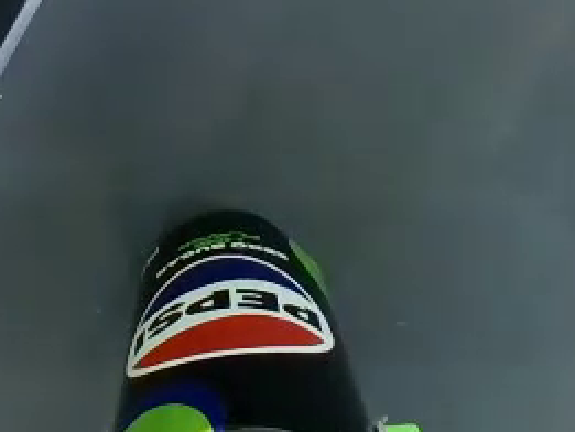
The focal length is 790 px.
dist the point at 109,175 to the Pepsi can @ 232,369?
(1) 3 in (2) 4 in
Answer: 2
The Pepsi can @ 232,369: less than 7 in from camera?
(1) Yes (2) No
Answer: 1
what is distance of the point at 221,122 to the camera
(1) 16 in (2) 4 in (3) 30 in (4) 8 in
Answer: 4
Judging by depth only, is the point at 276,120 nearer to the viewer than the point at 483,373?
(1) No (2) Yes
Answer: 2
What's the length of the vector from the point at 221,122 to the point at 58,232?
(1) 2 in (2) 5 in
Answer: 1
Is the point at 181,382 farther from the camera than the point at 58,232, or is it the other way around?
(1) the point at 58,232 (2) the point at 181,382
Answer: 1
What is the depth value of the point at 109,175?
(1) 8 in (2) 32 in (3) 4 in (4) 17 in
Answer: 1
Please tell me the depth of the point at 241,272 as seen from the camera.
(1) 2 in (2) 4 in (3) 1 in (4) 7 in
Answer: 4
